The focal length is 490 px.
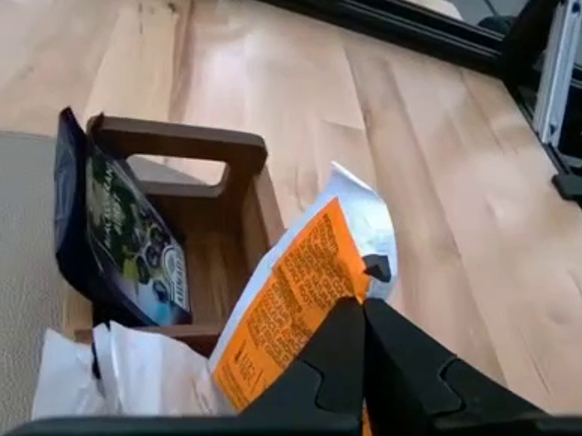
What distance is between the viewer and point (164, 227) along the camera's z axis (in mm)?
204

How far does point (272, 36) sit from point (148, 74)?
13.5cm

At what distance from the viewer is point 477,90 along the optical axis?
0.49 metres

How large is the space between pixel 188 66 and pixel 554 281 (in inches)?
11.41

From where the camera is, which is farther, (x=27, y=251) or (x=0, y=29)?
(x=0, y=29)

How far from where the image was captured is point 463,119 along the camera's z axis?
0.43 meters

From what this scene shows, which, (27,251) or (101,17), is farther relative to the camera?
(101,17)

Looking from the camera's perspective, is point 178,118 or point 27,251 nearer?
point 27,251

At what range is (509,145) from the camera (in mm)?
430

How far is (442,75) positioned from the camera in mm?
483

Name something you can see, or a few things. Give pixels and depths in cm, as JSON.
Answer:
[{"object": "white packet", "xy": [119, 378], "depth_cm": 11.6}, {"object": "dark blue packet", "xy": [119, 235], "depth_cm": 16.0}, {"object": "orange tea packet", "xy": [301, 289], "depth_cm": 12.2}]

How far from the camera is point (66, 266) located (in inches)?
5.20

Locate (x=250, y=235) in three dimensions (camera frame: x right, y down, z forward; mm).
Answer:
(-17, 8, 213)

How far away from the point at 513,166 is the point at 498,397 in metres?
0.39

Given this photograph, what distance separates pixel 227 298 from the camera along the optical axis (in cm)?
21.3

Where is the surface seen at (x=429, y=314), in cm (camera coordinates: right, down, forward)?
(7.6, 5.3, 25.9)

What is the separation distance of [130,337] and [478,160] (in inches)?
13.48

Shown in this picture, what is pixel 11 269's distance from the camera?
202mm
